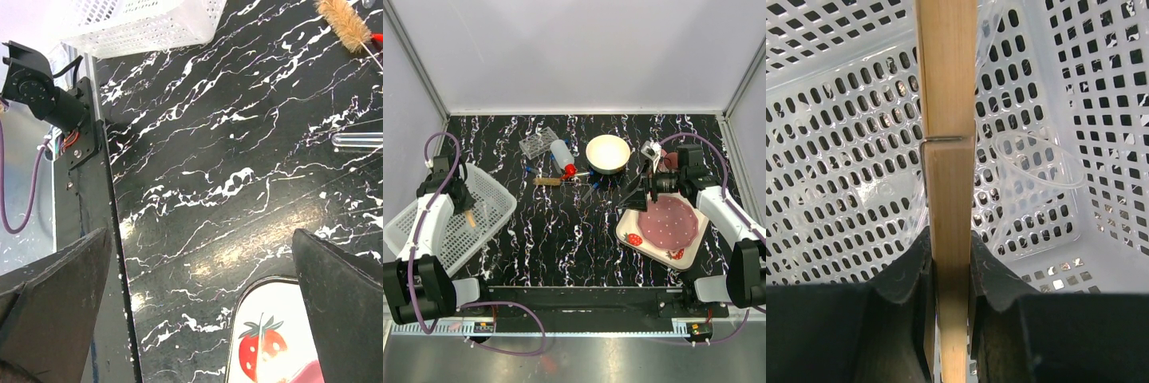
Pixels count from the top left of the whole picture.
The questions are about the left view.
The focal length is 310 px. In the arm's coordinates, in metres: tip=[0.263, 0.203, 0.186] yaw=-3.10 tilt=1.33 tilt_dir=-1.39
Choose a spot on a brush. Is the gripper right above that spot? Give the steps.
Brush: at (345, 25)
Where the gripper would land: (291, 280)
Offset right in the picture ≈ 0.093 m
Offset up in the picture ≈ 0.260 m
Picture right, in the arm's axes = (cos(yaw), sin(yaw)) = (cos(-3.10), sin(-3.10)) = (-0.999, -0.042)
Picture up, in the arm's axes = (-sin(yaw), cos(yaw)) = (0.042, -0.999)
Move = offset right * picture right + offset up * picture up = 0.093 * (-0.999, -0.042) + 0.260 * (0.042, -0.999) = (-0.082, -0.264) m
New position = tip + move = (0.263, 0.203) + (-0.082, -0.264) = (0.181, -0.061) m
Length of the move = sqrt((-0.082)^2 + (-0.264)^2) = 0.276 m
Lined up (within 0.02 m)? 0.276 >= 0.02, so no
